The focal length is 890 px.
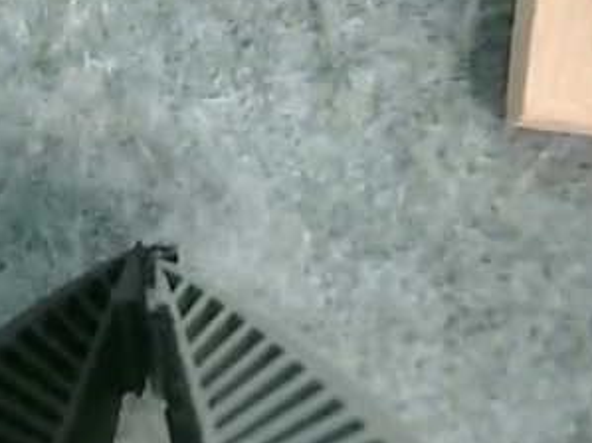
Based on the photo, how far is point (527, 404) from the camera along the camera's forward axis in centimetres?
13.8

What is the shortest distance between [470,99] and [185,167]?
0.044 meters

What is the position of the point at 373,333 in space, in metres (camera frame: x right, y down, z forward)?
(0.011, 0.016, 0.137)

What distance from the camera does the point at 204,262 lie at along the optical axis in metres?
0.135

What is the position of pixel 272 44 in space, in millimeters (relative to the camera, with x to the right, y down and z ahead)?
(-3, -27, 135)

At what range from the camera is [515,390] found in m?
0.138

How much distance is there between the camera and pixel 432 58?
5.39 inches

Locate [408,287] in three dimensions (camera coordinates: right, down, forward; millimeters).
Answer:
(16, 10, 137)

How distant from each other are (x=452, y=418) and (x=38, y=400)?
64 mm

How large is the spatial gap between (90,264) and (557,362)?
0.070m

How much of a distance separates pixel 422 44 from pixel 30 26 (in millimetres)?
60

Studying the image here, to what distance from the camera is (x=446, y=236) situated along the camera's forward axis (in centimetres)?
13.7

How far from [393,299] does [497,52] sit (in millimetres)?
40

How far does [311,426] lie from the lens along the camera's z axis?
0.093 meters

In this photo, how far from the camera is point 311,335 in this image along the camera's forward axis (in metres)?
0.136

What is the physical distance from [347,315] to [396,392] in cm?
1.3

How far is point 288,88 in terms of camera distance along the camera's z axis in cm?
13.6

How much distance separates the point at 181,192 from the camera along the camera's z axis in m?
0.135
